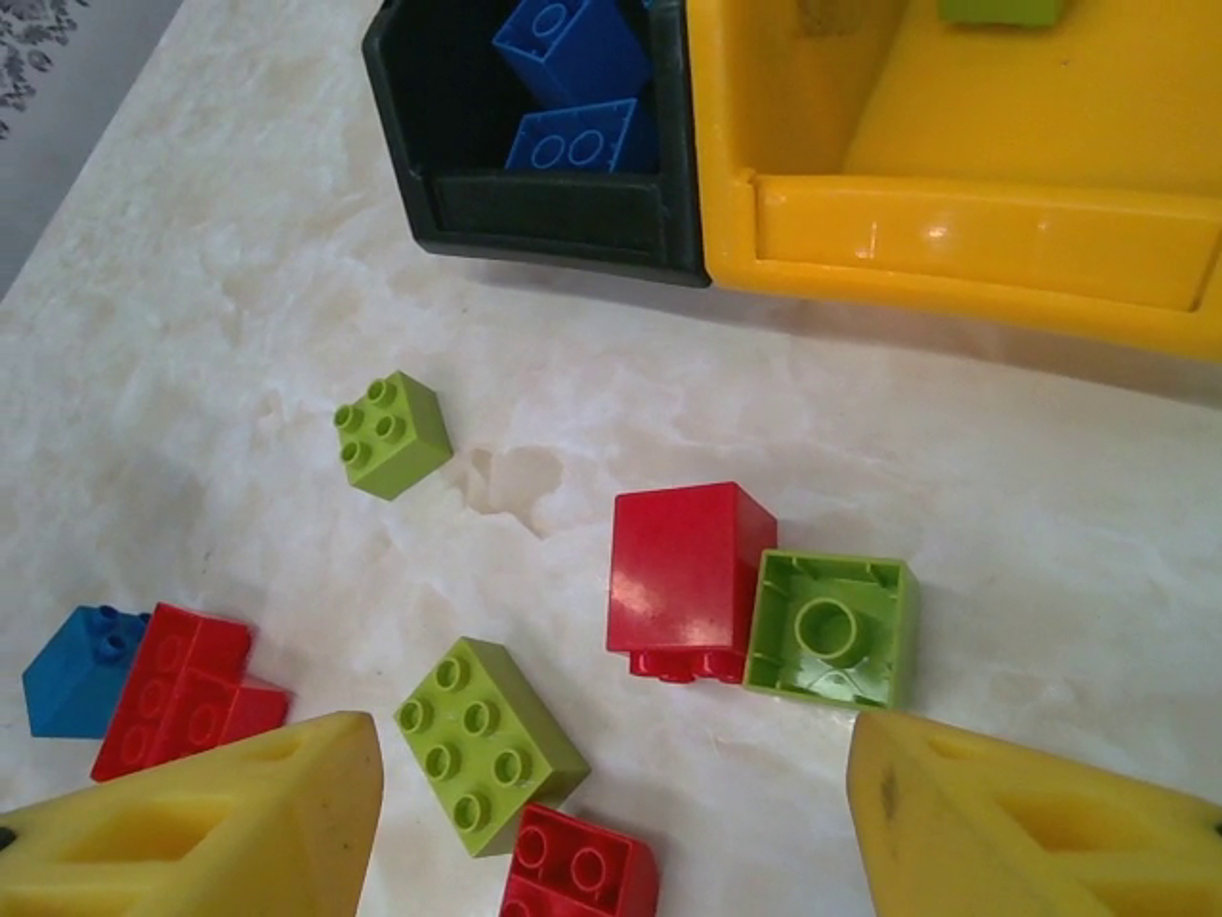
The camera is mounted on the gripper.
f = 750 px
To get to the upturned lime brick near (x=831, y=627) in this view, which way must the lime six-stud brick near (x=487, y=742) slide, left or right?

right

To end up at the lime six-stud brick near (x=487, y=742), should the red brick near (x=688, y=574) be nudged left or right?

left

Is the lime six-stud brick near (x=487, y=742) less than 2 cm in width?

no

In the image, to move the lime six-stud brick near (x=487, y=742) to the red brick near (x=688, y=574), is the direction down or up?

up

